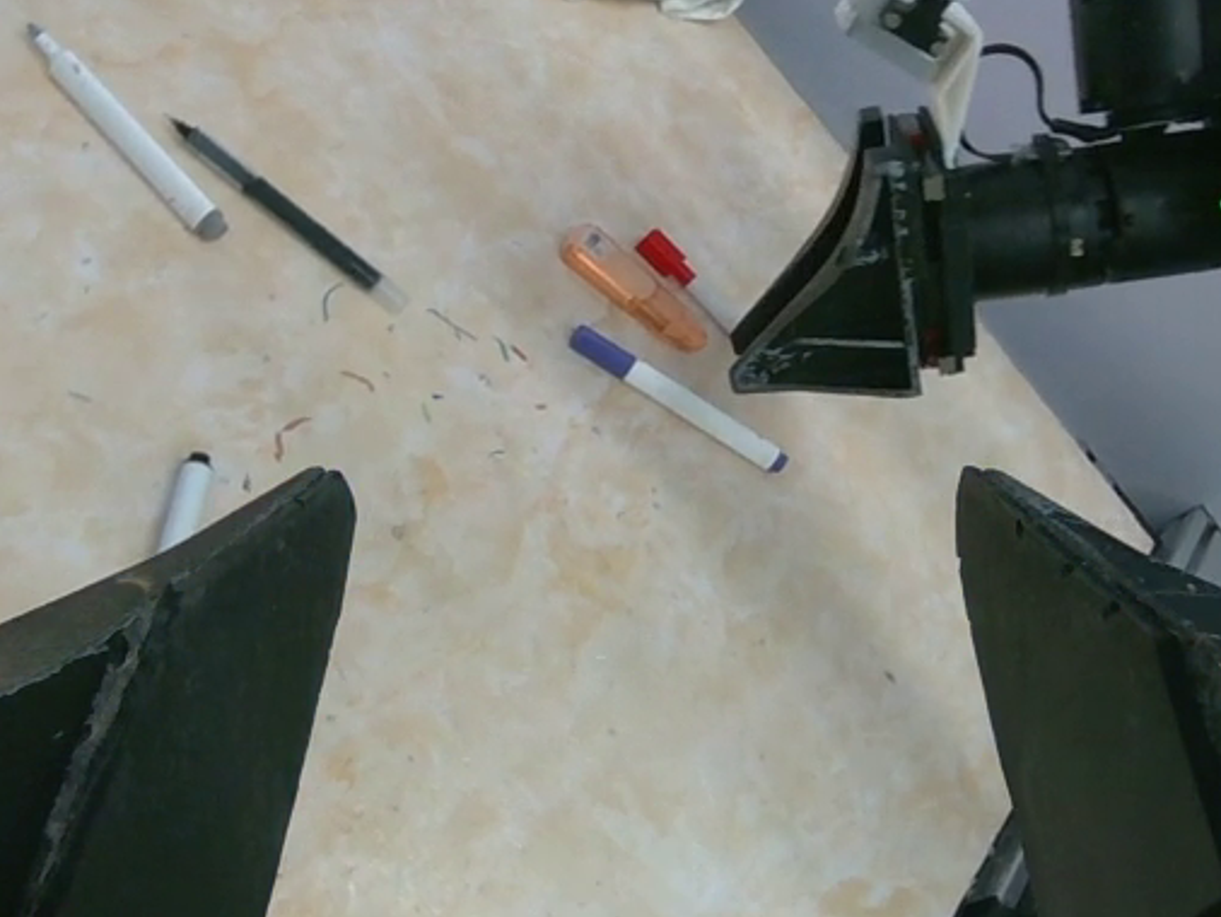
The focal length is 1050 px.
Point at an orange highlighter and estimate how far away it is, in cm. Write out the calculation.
Location: (602, 264)
Opposite edges: (569, 234), (704, 344)
Apparent span = √((704 - 569)² + (344 - 234)²) = 174 px
Actual span ≈ 8.7 cm
Depth = focal length × actual span / apparent span = 1050 × 8.7 / 174 = 52.5 cm
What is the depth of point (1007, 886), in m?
0.466
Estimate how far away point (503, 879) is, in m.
0.347
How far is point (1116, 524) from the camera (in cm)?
67.7
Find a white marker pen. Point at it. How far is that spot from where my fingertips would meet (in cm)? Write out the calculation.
Where the fingertips would meet: at (651, 498), depth ≈ 14.9 cm
White marker pen: at (76, 83), depth ≈ 40.5 cm
Ahead = object depth - fingertip depth = 40.5 - 14.9 = 25.6 cm
Right of the fingertips ≈ -22.5 cm
Down from the fingertips ≈ -12.8 cm
Straight-line distance = √(ahead² + right² + down²) = √(25.6² + (-22.5)² + (-12.8)²) = 36.4 cm
